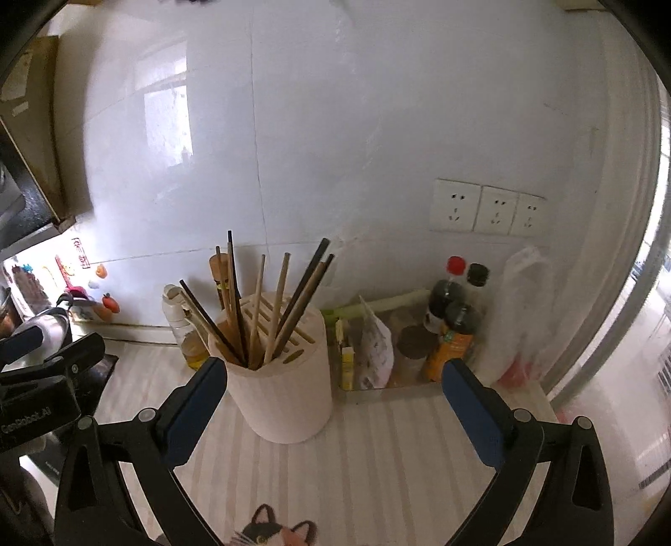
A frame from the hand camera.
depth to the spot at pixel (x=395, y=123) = 294 mm
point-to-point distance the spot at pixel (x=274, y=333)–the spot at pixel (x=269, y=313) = 64 mm
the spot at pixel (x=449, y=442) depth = 343 mm
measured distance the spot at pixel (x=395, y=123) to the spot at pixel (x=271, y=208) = 216 mm
